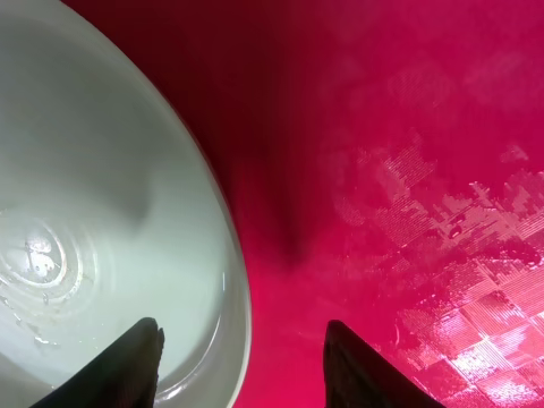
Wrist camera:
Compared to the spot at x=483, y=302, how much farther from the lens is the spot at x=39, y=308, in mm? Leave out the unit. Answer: 25
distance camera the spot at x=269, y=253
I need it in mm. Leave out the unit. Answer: 118
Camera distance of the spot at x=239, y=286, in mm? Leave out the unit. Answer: 120
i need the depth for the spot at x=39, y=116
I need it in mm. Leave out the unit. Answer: 105
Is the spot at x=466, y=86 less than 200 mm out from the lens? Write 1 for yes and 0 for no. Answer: 1
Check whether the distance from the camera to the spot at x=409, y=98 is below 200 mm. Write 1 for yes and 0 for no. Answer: 1
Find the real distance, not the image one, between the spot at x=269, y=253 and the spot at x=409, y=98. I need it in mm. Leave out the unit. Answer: 60
